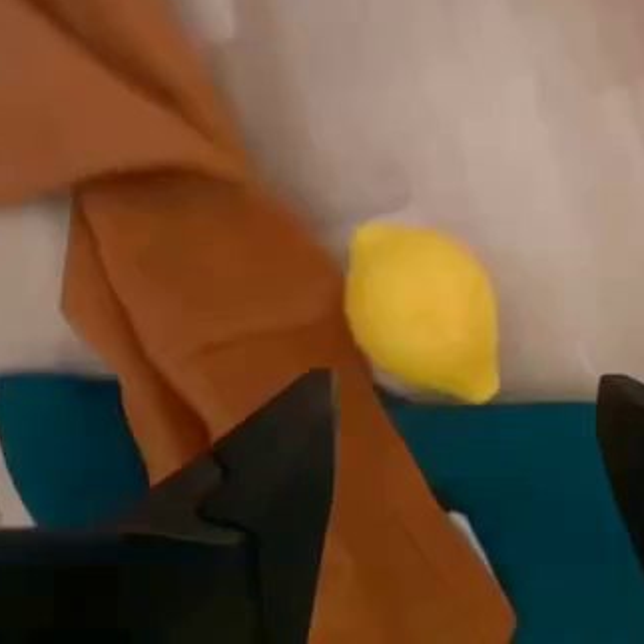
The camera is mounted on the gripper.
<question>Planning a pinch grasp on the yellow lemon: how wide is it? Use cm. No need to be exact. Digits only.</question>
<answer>4</answer>
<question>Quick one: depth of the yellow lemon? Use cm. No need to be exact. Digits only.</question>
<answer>18</answer>
